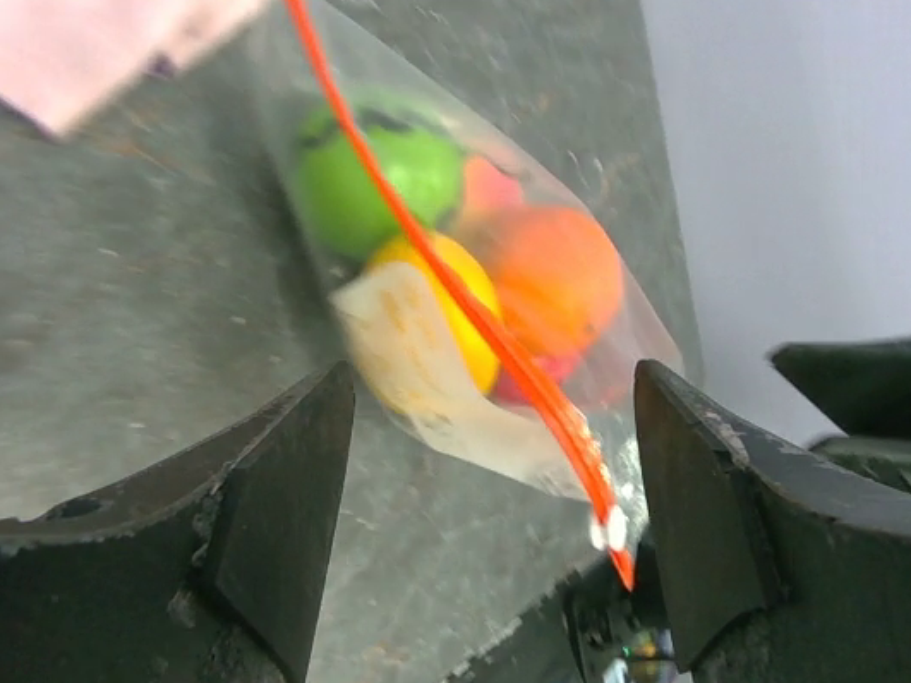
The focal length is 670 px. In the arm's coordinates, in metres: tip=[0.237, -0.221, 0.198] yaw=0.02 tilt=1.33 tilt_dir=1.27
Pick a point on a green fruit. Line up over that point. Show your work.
Green fruit: pixel (343, 213)
Spot straight below the gripper: (117, 425)
Offset right in the picture ~ 0.060 m
Offset up in the picture ~ 0.095 m
Picture right, in the arm's axes = (cos(yaw), sin(yaw)) = (cos(0.02), sin(0.02)) = (1.000, 0.020)
Picture up, in the arm's axes = (-sin(yaw), cos(yaw)) = (-0.020, 1.000)
Move = offset right * picture right + offset up * picture up = 0.060 * (1.000, 0.020) + 0.095 * (-0.020, 1.000) = (0.058, 0.096) m
New position = tip + move = (0.237, -0.221) + (0.058, 0.096) = (0.295, -0.125) m
Distance to move = sqrt(0.058**2 + 0.096**2) = 0.112 m
Already lined up (within 0.02 m)? 0.112 >= 0.02, so no
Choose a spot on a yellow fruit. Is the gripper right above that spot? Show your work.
Yellow fruit: pixel (477, 354)
Spot straight below the gripper: (117, 425)
Offset right in the picture ~ 0.098 m
Offset up in the picture ~ 0.031 m
Picture right, in the arm's axes = (cos(yaw), sin(yaw)) = (cos(0.02), sin(0.02)) = (1.000, 0.020)
Picture up, in the arm's axes = (-sin(yaw), cos(yaw)) = (-0.020, 1.000)
Move = offset right * picture right + offset up * picture up = 0.098 * (1.000, 0.020) + 0.031 * (-0.020, 1.000) = (0.097, 0.033) m
New position = tip + move = (0.237, -0.221) + (0.097, 0.033) = (0.334, -0.188) m
Distance to move = sqrt(0.097**2 + 0.033**2) = 0.102 m
Lined up (within 0.02 m)? 0.102 >= 0.02, so no
